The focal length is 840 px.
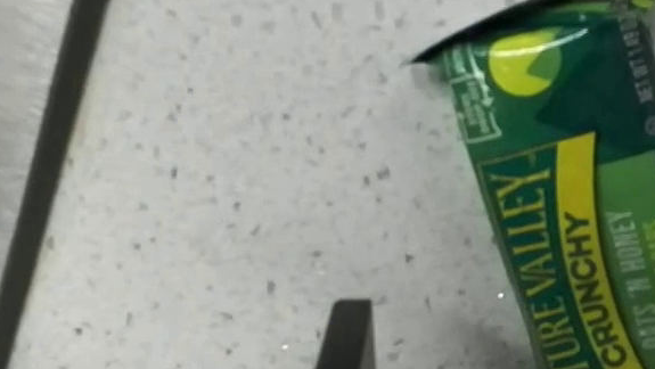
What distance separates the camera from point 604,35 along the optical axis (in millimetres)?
160

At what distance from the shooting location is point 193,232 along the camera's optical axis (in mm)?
218

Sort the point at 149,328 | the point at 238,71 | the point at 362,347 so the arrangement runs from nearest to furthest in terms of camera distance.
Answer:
the point at 362,347 → the point at 238,71 → the point at 149,328

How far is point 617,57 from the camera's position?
0.16 meters

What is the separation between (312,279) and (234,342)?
2.9cm

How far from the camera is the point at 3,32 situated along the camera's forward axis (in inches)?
8.51

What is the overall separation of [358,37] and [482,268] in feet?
0.20

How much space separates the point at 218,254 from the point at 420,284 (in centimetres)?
5.2

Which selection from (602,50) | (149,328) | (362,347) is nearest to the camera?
(362,347)

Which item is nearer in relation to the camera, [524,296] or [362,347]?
[362,347]

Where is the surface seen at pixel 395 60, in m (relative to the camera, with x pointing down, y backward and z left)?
(-0.028, -0.194, -0.016)

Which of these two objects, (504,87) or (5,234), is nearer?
(504,87)

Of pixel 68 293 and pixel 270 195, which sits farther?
pixel 68 293

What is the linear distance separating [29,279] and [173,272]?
0.135 feet

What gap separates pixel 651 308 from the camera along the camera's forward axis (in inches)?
6.56

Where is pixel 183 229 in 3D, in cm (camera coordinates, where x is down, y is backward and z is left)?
(1.2, -21.8, 3.6)

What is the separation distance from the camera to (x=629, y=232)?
16.4 cm

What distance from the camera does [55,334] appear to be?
23.6 cm

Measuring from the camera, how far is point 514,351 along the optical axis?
0.20 metres

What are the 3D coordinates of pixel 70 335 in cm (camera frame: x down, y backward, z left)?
(4.1, -23.5, 6.9)

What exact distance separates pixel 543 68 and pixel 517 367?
3.12 inches

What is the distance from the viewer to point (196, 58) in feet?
0.68
